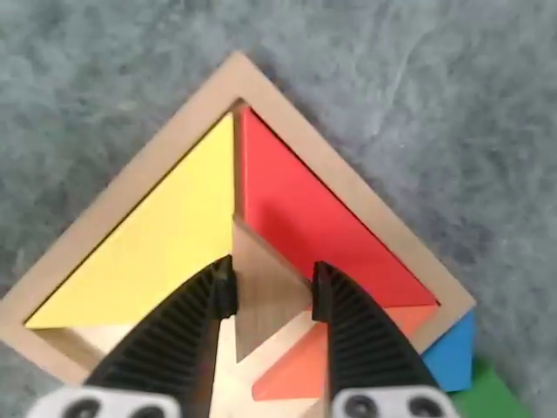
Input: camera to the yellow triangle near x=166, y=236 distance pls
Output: 12.6 cm
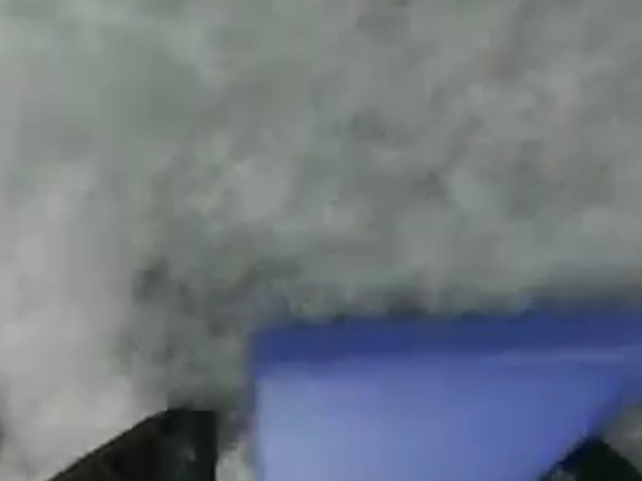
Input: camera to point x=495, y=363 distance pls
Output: 10.1 cm
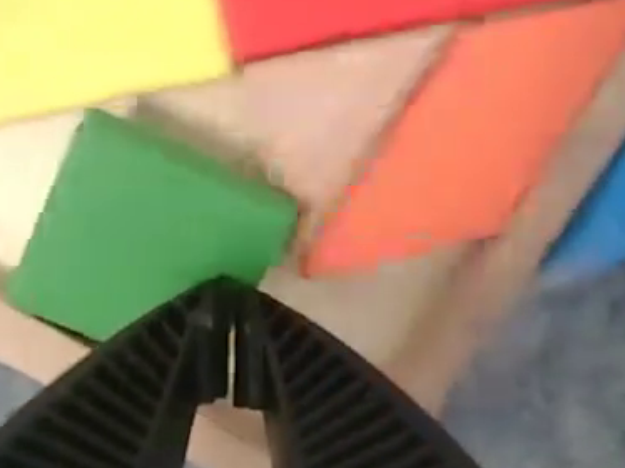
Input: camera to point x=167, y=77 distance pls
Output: 11.6 cm
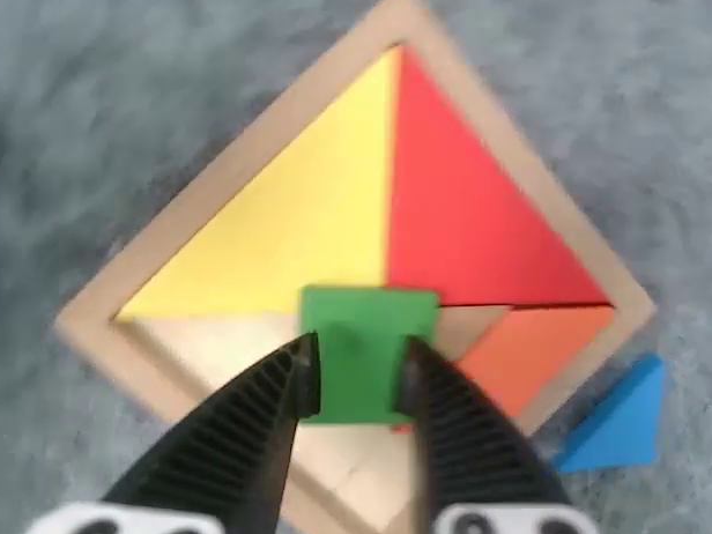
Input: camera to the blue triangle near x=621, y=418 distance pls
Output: 16.1 cm
